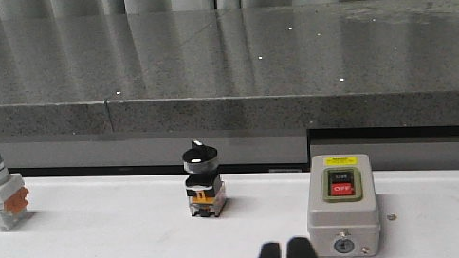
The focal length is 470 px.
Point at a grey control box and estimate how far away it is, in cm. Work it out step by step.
Pixel: (344, 230)
Edge pixels: (308, 205), (376, 205)
Apparent span = 376 - 308 = 68 px
True span ≈ 5.6 cm
Distance from the camera = focal length * true span / apparent span = 470 * 5.6 / 68 = 38.7 cm
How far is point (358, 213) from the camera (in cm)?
37.6
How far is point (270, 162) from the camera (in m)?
0.55
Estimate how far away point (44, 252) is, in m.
0.44
